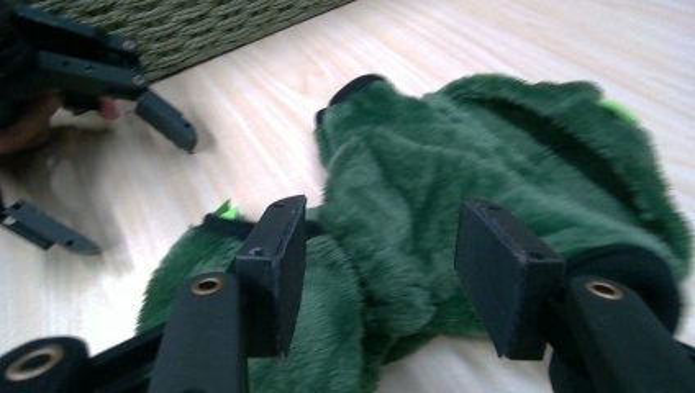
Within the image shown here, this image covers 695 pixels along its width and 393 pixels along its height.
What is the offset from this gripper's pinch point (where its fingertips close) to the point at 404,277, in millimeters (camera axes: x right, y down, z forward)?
(13, 25, 24)

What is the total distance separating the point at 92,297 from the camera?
181mm

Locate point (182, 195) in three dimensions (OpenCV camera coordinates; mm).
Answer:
(-99, 0, 215)

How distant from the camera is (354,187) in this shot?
0.505 ft

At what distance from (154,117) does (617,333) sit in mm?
237

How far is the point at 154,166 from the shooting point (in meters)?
0.232

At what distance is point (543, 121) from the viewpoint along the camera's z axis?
17.9cm

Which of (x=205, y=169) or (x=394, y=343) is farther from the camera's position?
(x=205, y=169)

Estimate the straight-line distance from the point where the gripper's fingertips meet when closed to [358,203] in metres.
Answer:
0.039

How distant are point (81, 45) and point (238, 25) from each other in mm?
119

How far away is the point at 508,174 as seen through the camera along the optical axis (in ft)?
0.455

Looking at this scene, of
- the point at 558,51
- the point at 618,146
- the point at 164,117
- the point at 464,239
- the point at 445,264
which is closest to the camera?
the point at 464,239

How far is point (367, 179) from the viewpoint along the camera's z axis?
0.509 feet

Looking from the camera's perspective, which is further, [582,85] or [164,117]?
[164,117]

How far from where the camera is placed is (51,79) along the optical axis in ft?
0.616

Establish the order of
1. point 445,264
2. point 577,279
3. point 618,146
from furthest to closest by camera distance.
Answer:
point 618,146
point 445,264
point 577,279

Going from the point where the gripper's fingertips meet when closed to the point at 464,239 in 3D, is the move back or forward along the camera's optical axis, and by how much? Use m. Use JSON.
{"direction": "back", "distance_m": 0.018}

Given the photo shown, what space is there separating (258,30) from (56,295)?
9.34 inches

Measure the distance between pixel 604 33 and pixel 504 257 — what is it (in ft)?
0.948

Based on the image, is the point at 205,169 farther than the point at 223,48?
No

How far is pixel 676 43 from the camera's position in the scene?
0.839 ft

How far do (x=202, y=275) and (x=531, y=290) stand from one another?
2.52 inches

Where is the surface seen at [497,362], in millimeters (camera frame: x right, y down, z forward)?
(62, 69, 147)

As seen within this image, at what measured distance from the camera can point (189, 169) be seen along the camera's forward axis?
0.744 feet

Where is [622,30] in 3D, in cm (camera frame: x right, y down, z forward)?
(21.0, -12.7, 27.1)

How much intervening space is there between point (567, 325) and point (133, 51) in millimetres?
252

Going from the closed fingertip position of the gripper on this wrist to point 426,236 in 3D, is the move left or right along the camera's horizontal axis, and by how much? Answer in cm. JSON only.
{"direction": "right", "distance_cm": 2.3}
